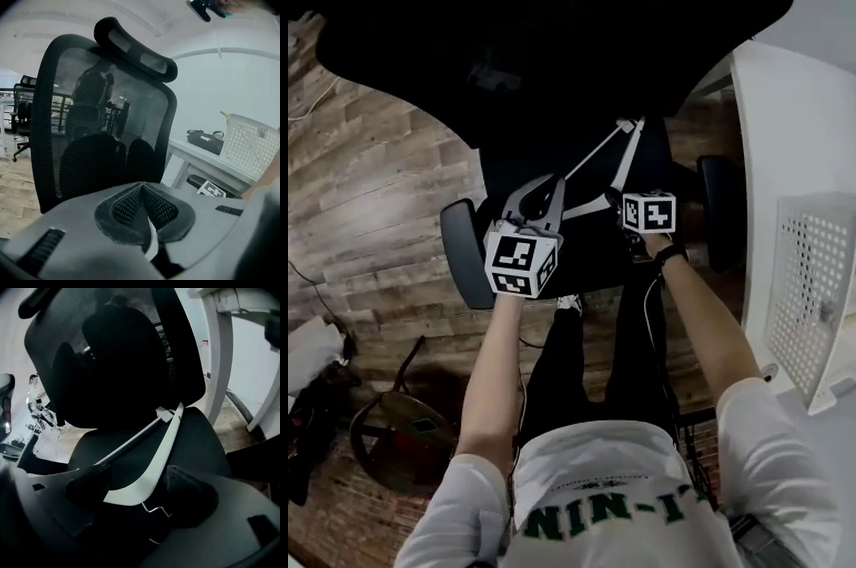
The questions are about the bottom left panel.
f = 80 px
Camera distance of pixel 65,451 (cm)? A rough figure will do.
115
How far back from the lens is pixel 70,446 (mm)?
1162
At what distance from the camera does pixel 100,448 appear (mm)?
242
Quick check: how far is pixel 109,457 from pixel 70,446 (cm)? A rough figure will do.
150
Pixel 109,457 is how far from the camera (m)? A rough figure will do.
0.19
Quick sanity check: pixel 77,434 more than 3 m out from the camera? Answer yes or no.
No.
